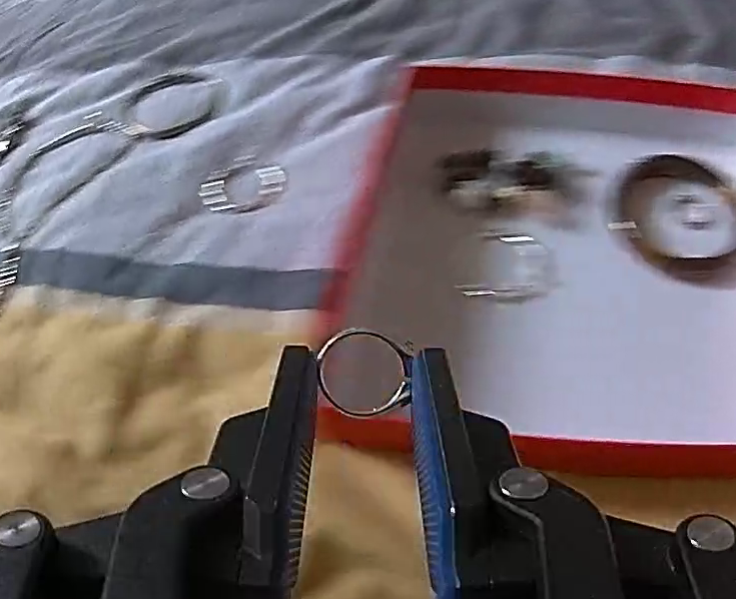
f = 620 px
1. Please compute the straight-line distance between the surface at (29, 502) and the surface at (349, 242). Use a full sentence.
The distance of the surface at (29, 502) from the surface at (349, 242) is about 18.1 cm.
2. distance from the surface at (597, 56) to the surface at (444, 347)? Use a full sentence.
Between the surface at (597, 56) and the surface at (444, 347), the distance is 23.5 cm.
3. I want to know how far the surface at (349, 242) is from the camera. Use a full sentence.
The depth at the surface at (349, 242) is 26.0 cm.
4. camera to the surface at (597, 56) distance pls
Use a full sentence.
The depth of the surface at (597, 56) is 36.4 cm.
5. Guess how far the surface at (273, 528) is from the lens. Use a full sentence.
The surface at (273, 528) appears at a camera distance of 7.8 cm.
6. What distance is the surface at (620, 354) from the camera at? Use a full sentence.
The image puts the surface at (620, 354) at a depth of 25.2 cm.
